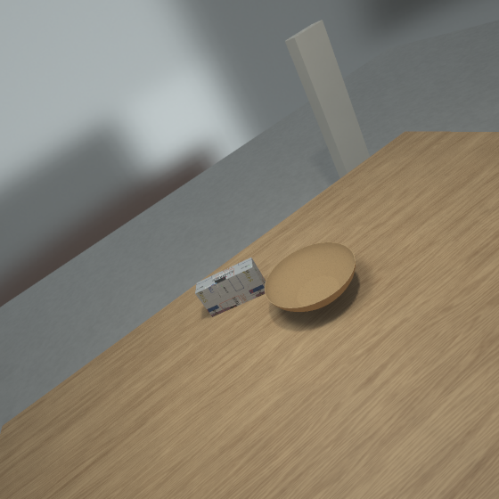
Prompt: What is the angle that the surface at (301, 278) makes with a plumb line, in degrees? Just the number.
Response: 56

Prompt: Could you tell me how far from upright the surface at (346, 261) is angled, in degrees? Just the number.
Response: 43

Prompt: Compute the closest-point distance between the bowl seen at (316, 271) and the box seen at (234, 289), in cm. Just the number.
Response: 4

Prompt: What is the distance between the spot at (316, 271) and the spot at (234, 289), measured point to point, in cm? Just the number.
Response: 23

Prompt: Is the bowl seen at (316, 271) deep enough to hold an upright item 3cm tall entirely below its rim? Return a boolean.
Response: True

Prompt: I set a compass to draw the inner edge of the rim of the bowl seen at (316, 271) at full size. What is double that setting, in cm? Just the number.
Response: 23

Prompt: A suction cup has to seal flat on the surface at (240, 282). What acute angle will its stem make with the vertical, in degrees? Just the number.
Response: 90

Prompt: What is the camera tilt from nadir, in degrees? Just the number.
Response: 63

